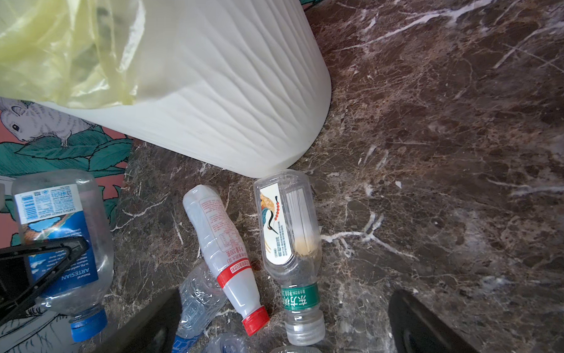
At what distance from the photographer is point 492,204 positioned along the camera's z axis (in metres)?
0.18

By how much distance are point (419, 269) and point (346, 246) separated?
6.9 centimetres

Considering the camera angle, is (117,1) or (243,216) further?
(243,216)

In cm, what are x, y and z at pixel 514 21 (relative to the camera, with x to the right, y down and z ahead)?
(22.8, -14.1, 20.6)

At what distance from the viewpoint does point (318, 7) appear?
368 mm

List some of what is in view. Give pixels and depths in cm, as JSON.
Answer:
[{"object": "blue-capped bottle", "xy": [50, 207], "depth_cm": 21.8}]

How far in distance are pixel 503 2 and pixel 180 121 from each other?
33.8 cm

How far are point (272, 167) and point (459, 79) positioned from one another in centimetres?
22.7

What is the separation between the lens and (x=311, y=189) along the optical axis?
25.7cm

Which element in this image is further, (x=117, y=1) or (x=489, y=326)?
(x=489, y=326)

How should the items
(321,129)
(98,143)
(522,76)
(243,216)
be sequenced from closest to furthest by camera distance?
(522,76), (321,129), (243,216), (98,143)

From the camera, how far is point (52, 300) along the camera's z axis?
0.702 feet

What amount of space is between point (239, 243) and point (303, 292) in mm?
113

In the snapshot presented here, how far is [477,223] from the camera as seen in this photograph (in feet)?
0.59

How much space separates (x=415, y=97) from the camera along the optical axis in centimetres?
23.8

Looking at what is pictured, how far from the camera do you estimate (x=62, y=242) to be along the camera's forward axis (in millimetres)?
216

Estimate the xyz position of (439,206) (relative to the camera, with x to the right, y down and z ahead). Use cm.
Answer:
(15.0, 2.7, 20.0)

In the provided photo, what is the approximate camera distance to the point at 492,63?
0.680ft
